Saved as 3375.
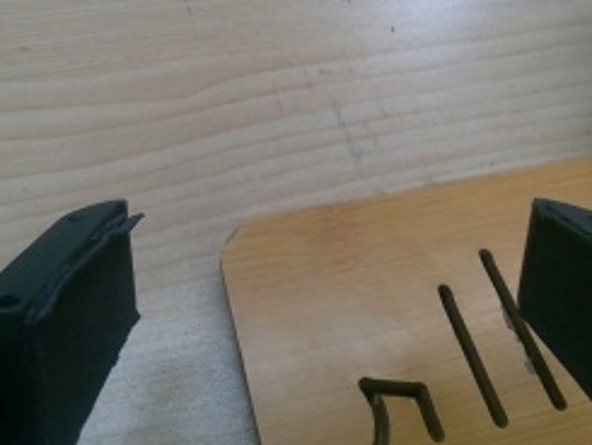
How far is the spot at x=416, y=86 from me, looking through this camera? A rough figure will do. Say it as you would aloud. One hundred eighty-nine millimetres
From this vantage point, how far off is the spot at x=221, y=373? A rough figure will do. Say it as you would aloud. One hundred thirty-three millimetres
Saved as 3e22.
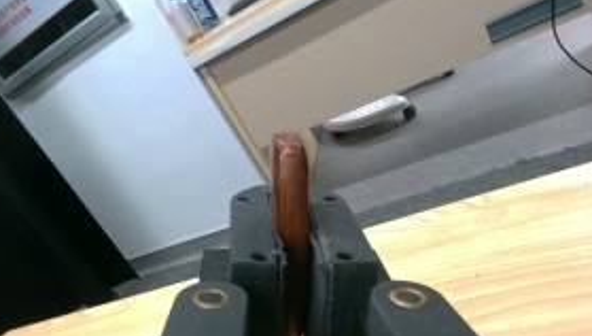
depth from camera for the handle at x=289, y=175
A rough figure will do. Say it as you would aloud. Eighty-eight millimetres
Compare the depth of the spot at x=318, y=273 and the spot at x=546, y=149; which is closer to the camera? The spot at x=318, y=273
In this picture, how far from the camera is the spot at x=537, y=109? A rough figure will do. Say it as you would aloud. One thousand five hundred seventy-three millimetres
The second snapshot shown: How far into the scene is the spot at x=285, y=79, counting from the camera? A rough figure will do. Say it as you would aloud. One thousand four hundred seventy-eight millimetres
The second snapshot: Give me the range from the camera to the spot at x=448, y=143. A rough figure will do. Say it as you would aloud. One thousand six hundred fifty-seven millimetres
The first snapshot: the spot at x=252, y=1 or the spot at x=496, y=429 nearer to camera The spot at x=496, y=429
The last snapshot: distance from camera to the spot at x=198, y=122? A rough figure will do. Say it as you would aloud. One thousand five hundred ninety-two millimetres
